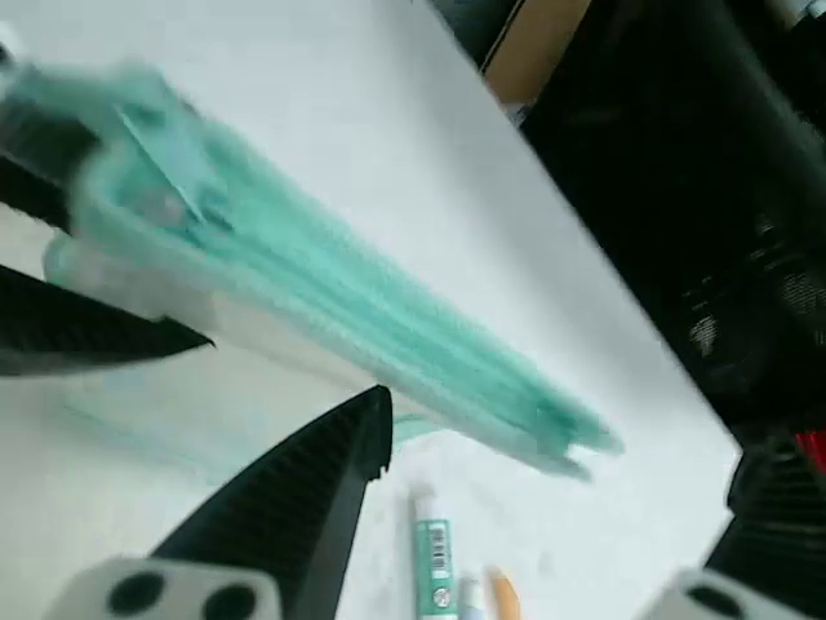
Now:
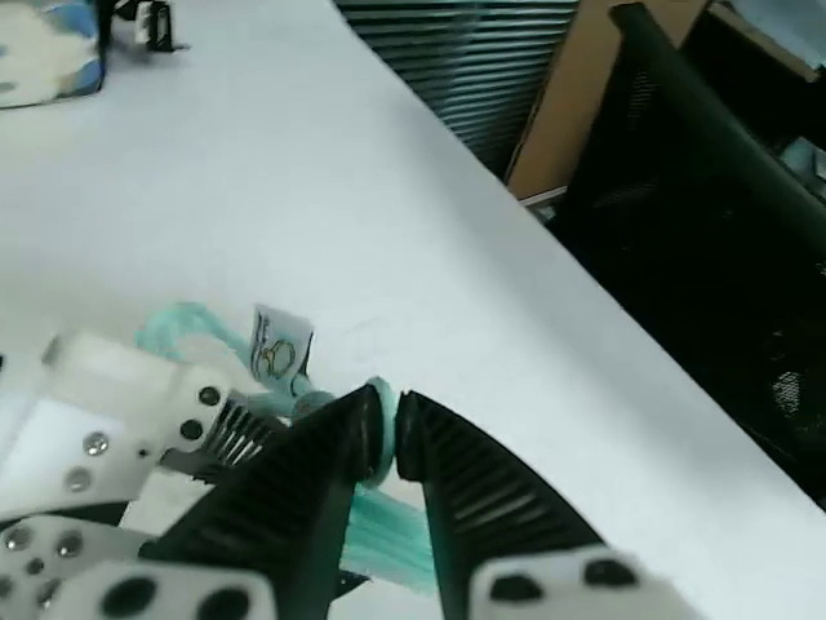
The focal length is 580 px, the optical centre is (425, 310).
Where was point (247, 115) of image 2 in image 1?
out of view
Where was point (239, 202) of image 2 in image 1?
[169, 22]
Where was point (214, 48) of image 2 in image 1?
out of view
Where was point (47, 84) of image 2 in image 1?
out of view
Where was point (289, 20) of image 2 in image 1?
out of view
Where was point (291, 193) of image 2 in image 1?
[231, 22]
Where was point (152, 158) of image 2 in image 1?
out of view
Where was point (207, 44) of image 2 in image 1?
out of view
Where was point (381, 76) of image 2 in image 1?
out of view
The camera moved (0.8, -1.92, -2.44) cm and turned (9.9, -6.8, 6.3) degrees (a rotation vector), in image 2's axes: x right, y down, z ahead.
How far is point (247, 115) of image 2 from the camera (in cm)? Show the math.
Match in image 1: out of view, so can't triangulate
Estimated depth ≈ 54.0 cm
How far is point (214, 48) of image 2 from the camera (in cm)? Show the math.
Match in image 1: out of view, so can't triangulate
Estimated depth ≈ 58.3 cm
